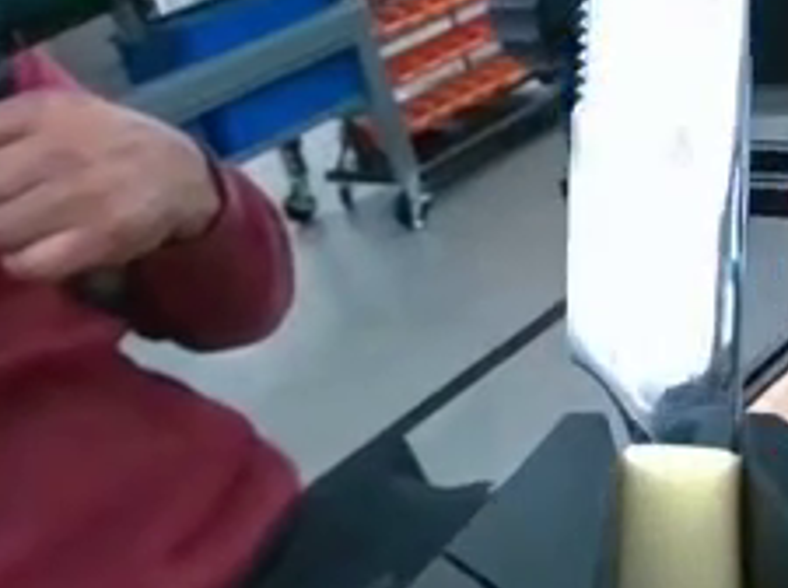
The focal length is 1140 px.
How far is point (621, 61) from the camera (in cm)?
11.0
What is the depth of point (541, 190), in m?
3.404
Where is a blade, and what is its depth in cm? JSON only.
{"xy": [660, 141], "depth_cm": 10.8}
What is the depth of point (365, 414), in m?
2.364
